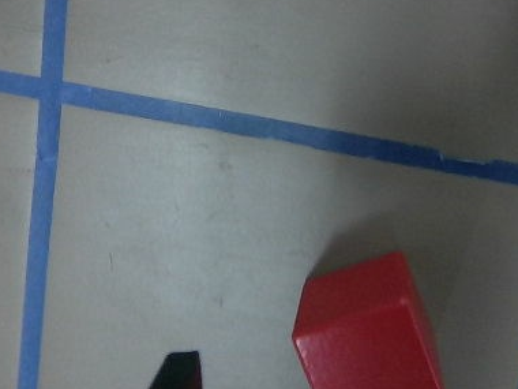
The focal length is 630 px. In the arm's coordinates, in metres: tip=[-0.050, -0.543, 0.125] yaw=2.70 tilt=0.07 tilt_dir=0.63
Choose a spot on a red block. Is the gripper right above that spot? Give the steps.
Red block: pixel (361, 336)
Where the gripper would land: (379, 215)
Gap right in the image ≈ -0.008 m
Gap up in the image ≈ -0.032 m
Image right, in the arm's axes = (cos(yaw), sin(yaw)) = (cos(2.70), sin(2.70)) = (-0.904, 0.427)
Image up, in the arm's axes = (-sin(yaw), cos(yaw)) = (-0.427, -0.904)
Move = gap right * image right + gap up * image up = -0.008 * (-0.904, 0.427) + (-0.032) * (-0.427, -0.904) = (0.021, 0.026) m
Goal = tip + move = (-0.050, -0.543) + (0.021, 0.026) = (-0.029, -0.517) m
Length of the move = sqrt(0.021^2 + 0.026^2) = 0.033 m
Lined up (within 0.02 m)? 0.033 >= 0.02, so no
